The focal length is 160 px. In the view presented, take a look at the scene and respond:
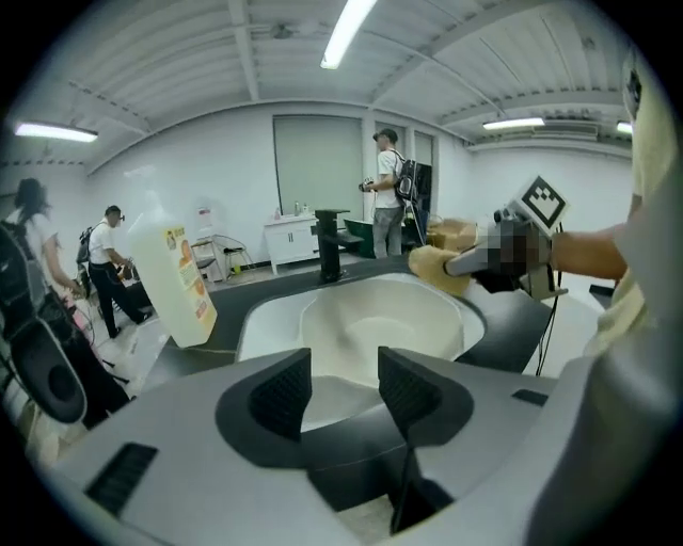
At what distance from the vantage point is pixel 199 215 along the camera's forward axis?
200.4cm

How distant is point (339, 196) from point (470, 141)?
3.923 metres

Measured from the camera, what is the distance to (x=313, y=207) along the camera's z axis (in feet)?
9.176

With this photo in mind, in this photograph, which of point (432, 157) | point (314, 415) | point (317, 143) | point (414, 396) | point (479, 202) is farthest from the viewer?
point (479, 202)

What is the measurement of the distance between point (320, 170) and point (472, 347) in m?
3.160

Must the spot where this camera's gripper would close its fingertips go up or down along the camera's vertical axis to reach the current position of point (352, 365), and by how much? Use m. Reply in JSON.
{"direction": "down", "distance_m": 0.132}

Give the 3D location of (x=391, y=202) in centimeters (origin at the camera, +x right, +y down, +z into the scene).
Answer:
(49.8, -74.0, 161.9)

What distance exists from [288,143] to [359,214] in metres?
1.862

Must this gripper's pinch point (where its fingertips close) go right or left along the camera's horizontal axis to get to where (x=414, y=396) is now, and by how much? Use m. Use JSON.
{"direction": "right", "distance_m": 0.029}

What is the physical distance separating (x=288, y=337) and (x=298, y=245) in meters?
2.264

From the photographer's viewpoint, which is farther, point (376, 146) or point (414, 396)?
point (376, 146)

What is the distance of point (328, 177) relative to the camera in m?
2.702

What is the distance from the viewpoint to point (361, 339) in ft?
1.161

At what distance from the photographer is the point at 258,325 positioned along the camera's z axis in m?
0.307

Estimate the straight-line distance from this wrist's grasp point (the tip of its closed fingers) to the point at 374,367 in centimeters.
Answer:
22.0

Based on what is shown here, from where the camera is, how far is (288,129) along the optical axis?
2.165m

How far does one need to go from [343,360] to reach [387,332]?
0.129 meters

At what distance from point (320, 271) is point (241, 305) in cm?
23.8

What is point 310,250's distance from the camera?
2489mm

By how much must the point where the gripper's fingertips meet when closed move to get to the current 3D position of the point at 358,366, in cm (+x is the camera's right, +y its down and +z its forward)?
(1.8, 13.3, 17.6)

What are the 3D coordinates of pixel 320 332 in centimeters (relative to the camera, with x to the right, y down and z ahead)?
(-5.2, 13.3, 33.3)

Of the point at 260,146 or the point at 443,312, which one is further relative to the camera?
the point at 260,146

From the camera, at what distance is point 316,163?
8.360ft

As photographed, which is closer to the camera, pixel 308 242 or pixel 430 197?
pixel 308 242

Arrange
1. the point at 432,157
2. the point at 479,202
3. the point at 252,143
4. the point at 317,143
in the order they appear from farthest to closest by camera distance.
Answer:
1. the point at 479,202
2. the point at 432,157
3. the point at 317,143
4. the point at 252,143

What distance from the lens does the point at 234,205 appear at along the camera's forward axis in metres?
2.254

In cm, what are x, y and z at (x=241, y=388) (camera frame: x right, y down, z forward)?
(-4.6, 5.2, 5.5)
